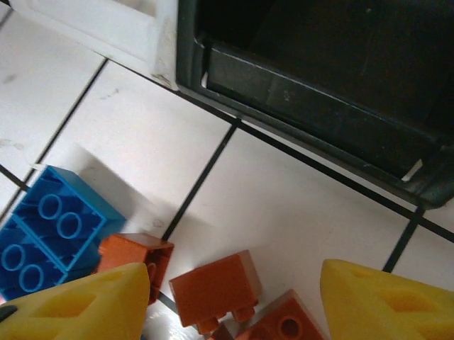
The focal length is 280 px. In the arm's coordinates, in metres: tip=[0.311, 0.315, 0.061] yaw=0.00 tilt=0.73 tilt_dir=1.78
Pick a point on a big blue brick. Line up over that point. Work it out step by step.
Big blue brick: at (50, 226)
Spot straight below the gripper: (241, 270)
Offset right in the image ~ -0.104 m
Offset up in the image ~ 0.021 m
Image right, in the arm's axes = (cos(yaw), sin(yaw)) = (cos(0.00), sin(0.00)) = (1.000, 0.000)
Image up, in the arm's axes = (-sin(yaw), cos(yaw)) = (0.000, 1.000)
Move = offset right * image right + offset up * image up = -0.104 * (1.000, 0.000) + 0.021 * (0.000, 1.000) = (-0.104, 0.021) m
New position = tip + move = (0.311, 0.315) + (-0.104, 0.021) = (0.207, 0.336) m
Distance to move = sqrt((-0.104)**2 + 0.021**2) = 0.106 m
Already lined up (within 0.02 m)? 0.106 >= 0.02, so no
